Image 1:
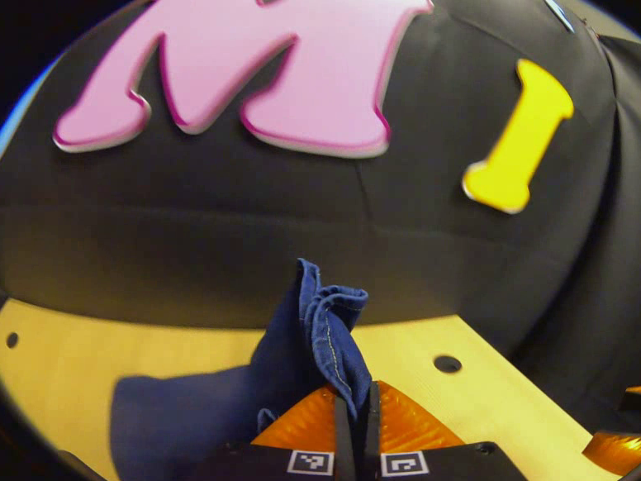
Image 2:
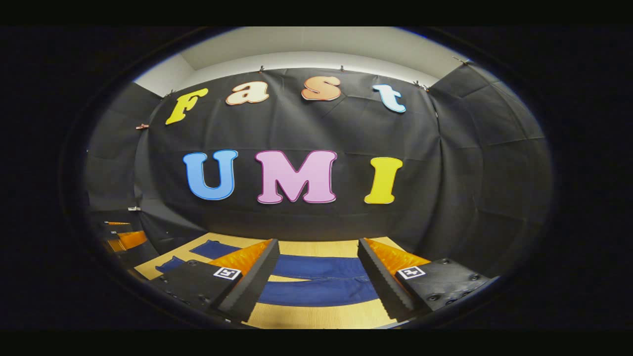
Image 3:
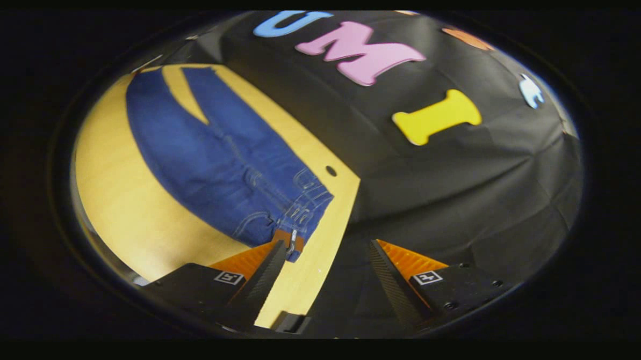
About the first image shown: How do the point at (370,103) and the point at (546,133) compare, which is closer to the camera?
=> point at (370,103)
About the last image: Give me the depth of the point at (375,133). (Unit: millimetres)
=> 547
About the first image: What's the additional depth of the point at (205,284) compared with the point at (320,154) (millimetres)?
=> 61
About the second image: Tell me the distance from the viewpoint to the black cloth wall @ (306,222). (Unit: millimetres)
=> 724
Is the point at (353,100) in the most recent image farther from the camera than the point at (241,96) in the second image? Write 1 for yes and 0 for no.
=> 0
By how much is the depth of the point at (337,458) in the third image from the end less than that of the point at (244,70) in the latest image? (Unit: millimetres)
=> 477
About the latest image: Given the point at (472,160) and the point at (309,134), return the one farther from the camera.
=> point at (309,134)
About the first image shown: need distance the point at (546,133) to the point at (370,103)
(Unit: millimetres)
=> 323
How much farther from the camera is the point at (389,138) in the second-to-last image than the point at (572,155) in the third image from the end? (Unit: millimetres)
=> 347
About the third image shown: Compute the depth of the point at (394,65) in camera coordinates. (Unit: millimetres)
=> 367
